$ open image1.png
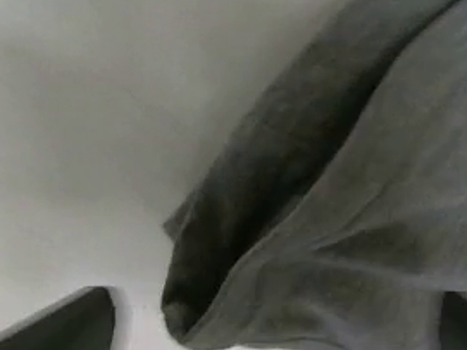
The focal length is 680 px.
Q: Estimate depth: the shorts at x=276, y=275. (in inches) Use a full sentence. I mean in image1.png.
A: In camera coordinates, the shorts at x=276, y=275 have a depth of 6.7 inches.
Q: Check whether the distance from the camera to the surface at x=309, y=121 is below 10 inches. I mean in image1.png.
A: yes
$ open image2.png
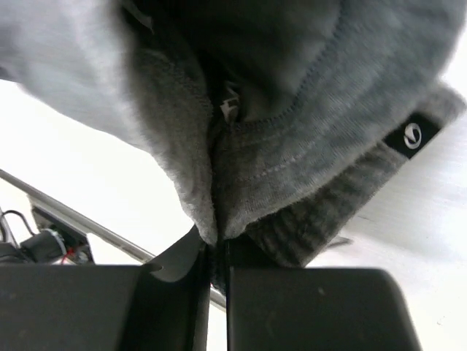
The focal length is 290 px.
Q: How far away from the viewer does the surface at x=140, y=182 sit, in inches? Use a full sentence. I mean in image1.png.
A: The image puts the surface at x=140, y=182 at a depth of 6.9 inches.
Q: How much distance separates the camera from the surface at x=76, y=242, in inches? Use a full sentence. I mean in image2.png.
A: The estimated depth of the surface at x=76, y=242 from the camera is 20.9 inches.
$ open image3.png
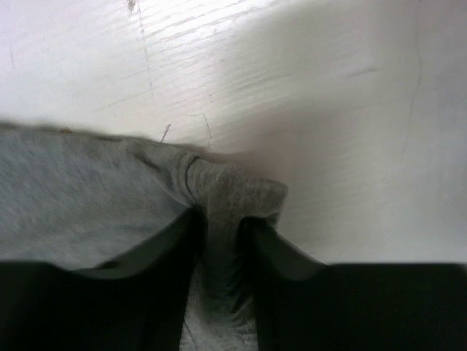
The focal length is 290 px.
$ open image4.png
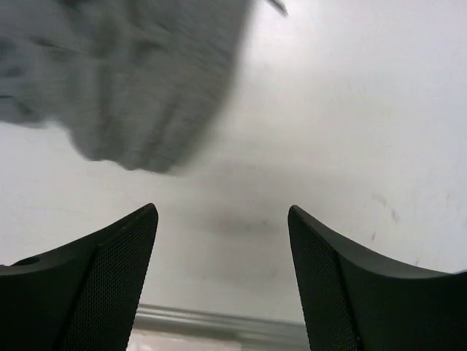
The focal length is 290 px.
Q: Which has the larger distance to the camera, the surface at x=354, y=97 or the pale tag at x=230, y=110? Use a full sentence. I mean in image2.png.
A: Between the surface at x=354, y=97 and the pale tag at x=230, y=110, the greater distance from the camera belongs to the pale tag at x=230, y=110.
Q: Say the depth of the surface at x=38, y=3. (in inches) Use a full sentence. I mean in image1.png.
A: The estimated depth of the surface at x=38, y=3 from the camera is 5.9 inches.
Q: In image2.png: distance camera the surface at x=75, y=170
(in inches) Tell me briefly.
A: The depth at the surface at x=75, y=170 is 17.2 inches.
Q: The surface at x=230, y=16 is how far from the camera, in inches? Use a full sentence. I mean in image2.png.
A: Looking through the camera, the surface at x=230, y=16 is about 6.8 inches away.
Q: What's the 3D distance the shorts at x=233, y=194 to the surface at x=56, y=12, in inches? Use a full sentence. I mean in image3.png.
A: The real-world distance between the shorts at x=233, y=194 and the surface at x=56, y=12 is approximately 4.0 inches.
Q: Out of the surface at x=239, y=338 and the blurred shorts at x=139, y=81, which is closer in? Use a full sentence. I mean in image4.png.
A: For the surface at x=239, y=338 versus the blurred shorts at x=139, y=81, closer to the camera is the blurred shorts at x=139, y=81.
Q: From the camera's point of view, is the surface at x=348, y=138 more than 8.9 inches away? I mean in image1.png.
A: no
